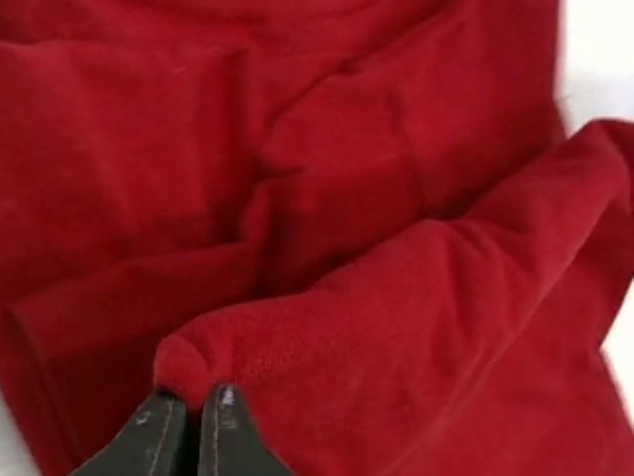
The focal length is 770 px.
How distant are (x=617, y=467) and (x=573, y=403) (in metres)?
0.04

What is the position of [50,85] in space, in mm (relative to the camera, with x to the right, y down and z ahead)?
(-66, -38, 188)

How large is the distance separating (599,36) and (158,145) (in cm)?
24.1

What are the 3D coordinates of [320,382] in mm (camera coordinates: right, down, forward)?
(1, 36, 194)

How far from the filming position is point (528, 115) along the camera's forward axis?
0.30 metres

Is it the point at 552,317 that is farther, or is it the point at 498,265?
the point at 552,317

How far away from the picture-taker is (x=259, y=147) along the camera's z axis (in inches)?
8.86

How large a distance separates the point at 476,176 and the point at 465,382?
8.0 centimetres

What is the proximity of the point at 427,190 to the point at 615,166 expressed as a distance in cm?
6.2

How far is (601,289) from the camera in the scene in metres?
0.31

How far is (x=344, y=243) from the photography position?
240 mm

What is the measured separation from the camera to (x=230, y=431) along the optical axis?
0.367ft

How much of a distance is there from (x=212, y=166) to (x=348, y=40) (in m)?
0.07

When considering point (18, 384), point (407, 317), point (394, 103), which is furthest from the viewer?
point (394, 103)

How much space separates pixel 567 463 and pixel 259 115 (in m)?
0.19

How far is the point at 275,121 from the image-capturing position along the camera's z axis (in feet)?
0.75

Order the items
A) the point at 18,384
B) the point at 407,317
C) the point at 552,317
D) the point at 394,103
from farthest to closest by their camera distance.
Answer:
the point at 552,317 → the point at 394,103 → the point at 407,317 → the point at 18,384

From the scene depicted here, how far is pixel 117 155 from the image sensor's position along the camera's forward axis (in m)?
0.20

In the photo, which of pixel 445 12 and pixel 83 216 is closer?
pixel 83 216

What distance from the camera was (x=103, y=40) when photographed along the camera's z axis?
205 mm

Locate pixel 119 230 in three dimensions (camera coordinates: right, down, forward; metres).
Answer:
(-0.052, -0.002, 0.200)

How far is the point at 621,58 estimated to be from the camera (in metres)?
0.38

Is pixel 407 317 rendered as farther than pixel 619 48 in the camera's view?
No
